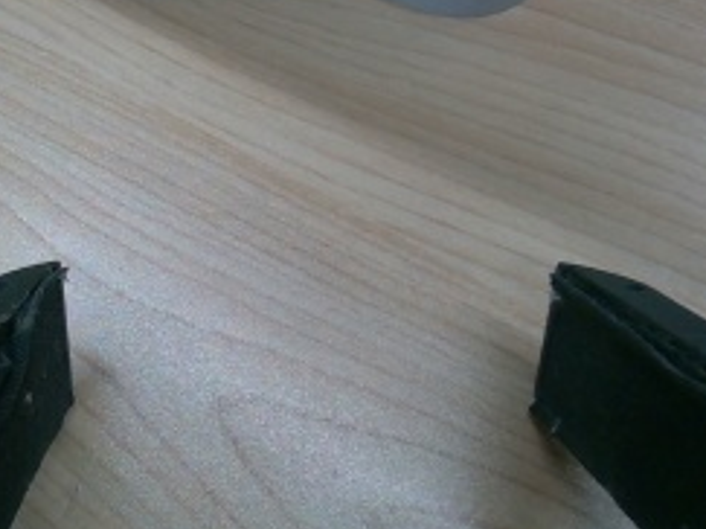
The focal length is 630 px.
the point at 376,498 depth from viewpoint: 9.5 centimetres
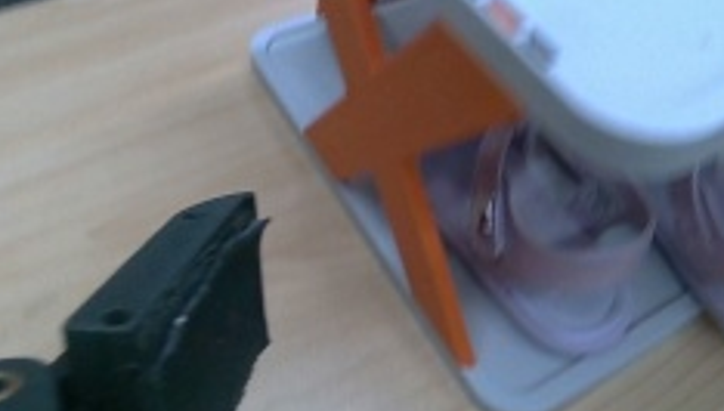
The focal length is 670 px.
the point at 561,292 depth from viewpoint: 26.9 centimetres
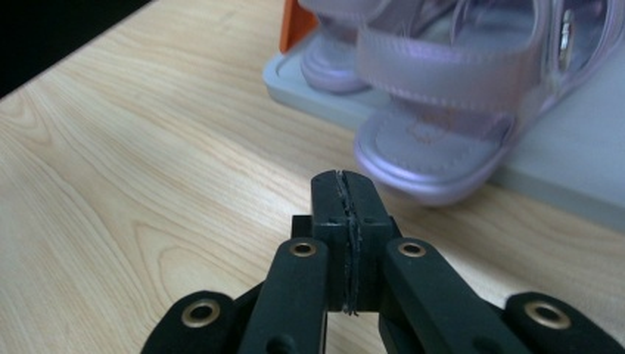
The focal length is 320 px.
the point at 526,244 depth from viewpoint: 11.9 centimetres
